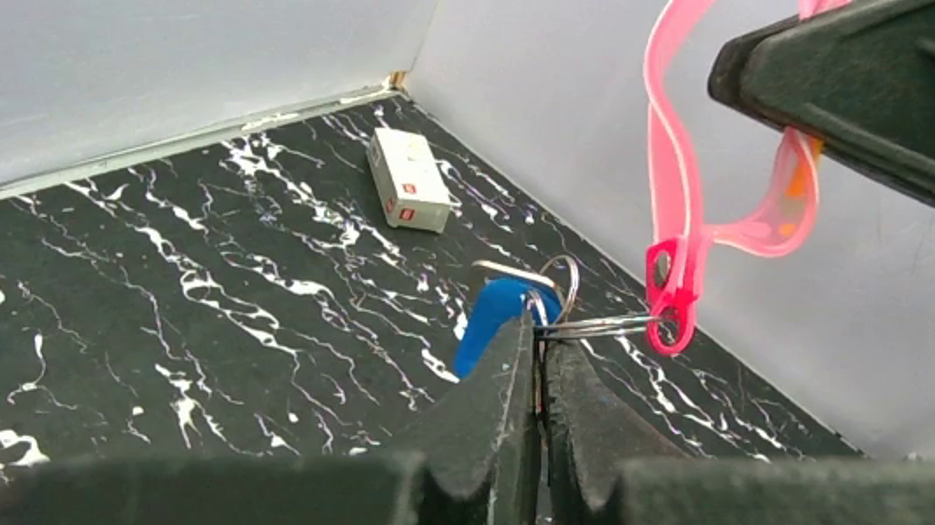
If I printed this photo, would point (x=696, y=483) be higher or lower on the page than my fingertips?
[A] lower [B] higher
[A] lower
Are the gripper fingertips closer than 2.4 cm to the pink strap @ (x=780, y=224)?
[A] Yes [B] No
[B] No
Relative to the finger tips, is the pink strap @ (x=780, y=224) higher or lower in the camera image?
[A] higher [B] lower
[A] higher
